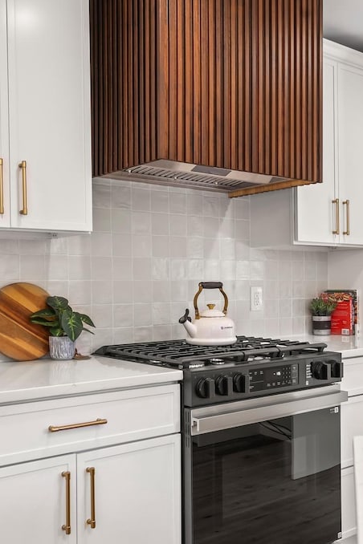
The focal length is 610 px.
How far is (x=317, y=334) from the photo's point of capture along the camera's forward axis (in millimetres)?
3440

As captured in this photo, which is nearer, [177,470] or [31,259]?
[177,470]

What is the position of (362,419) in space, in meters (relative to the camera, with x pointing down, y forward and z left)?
(0.69, 2.83, -0.85)

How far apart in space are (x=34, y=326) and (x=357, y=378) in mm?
1459

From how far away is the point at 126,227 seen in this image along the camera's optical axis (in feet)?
9.14

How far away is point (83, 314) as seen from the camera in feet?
8.38

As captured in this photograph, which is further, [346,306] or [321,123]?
[346,306]

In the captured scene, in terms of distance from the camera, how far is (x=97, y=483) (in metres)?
1.95

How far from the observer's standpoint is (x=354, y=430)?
110 inches

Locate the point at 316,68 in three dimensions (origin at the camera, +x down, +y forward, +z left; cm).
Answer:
(-91, 274, -60)

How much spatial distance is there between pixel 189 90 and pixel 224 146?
0.26 meters

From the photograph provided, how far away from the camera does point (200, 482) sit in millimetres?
2125

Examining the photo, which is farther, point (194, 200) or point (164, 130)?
point (194, 200)

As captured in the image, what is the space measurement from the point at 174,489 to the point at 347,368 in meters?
1.04

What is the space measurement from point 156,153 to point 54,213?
425mm

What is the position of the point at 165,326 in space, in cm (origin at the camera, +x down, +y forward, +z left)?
(26, 290, 7)

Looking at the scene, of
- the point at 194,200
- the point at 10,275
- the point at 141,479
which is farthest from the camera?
the point at 194,200

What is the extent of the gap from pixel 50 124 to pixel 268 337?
65.6 inches

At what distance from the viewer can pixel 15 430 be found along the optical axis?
179 centimetres

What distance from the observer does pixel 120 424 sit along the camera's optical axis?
6.56ft

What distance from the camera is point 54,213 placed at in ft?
7.33

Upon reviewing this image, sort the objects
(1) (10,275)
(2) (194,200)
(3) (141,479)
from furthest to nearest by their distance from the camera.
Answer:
(2) (194,200) > (1) (10,275) > (3) (141,479)

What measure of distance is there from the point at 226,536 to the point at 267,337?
1.28 meters
